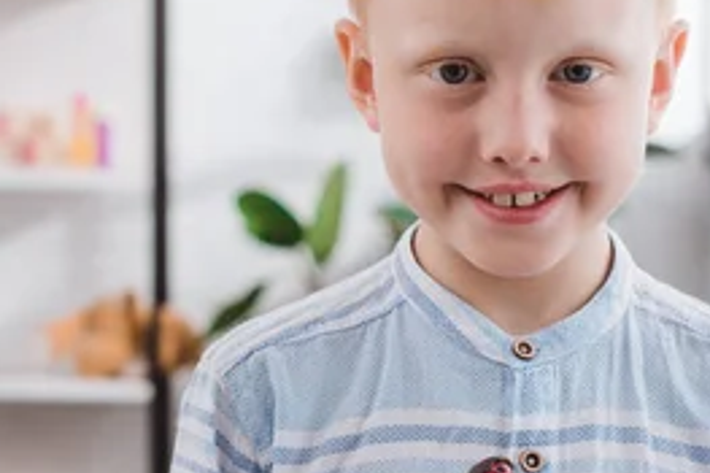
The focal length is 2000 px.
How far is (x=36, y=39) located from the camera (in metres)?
4.22

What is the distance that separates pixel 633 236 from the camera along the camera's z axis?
4.12 metres

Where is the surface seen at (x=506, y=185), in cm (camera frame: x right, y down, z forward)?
(6, -2, 86)

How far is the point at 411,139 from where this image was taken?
0.86m

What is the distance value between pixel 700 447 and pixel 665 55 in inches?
7.1

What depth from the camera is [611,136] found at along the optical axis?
34.0 inches

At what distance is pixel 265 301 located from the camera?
4.20 metres

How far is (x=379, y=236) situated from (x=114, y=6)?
74 centimetres

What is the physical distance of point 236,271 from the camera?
4.23 metres

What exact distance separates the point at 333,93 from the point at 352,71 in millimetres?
3269

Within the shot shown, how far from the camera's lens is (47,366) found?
4225 mm

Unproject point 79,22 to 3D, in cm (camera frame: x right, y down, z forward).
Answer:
(-58, -45, 422)

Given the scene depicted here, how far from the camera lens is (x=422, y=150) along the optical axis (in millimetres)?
858

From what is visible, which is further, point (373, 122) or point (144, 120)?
point (144, 120)

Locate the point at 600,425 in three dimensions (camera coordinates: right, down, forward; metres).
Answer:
(0.11, 0.09, 0.92)

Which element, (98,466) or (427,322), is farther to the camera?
(98,466)

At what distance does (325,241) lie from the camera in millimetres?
3789

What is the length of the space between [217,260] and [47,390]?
0.48 meters

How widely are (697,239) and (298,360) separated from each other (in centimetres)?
331

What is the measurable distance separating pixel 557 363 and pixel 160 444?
10.5 ft

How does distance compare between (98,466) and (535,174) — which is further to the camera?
(98,466)
